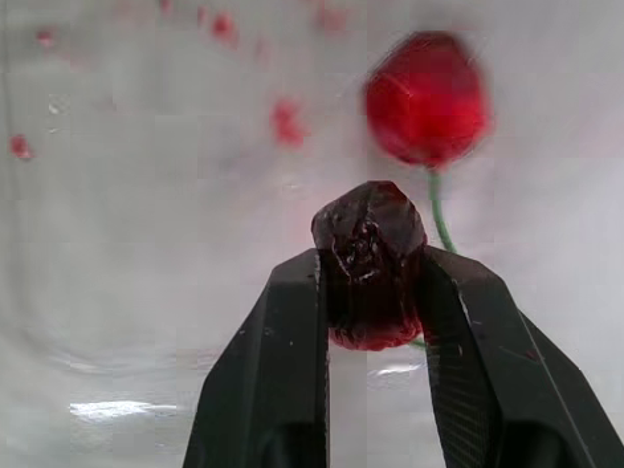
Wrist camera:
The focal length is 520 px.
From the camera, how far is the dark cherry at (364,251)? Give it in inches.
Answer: About 3.6 in from the camera.
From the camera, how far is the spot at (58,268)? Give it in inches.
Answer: About 5.0 in from the camera.
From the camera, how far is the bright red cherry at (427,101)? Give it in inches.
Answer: About 5.1 in from the camera.
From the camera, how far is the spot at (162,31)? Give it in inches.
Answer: About 4.9 in from the camera.
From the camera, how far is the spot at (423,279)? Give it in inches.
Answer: About 3.7 in from the camera.
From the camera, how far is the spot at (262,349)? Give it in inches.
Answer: About 2.7 in from the camera.
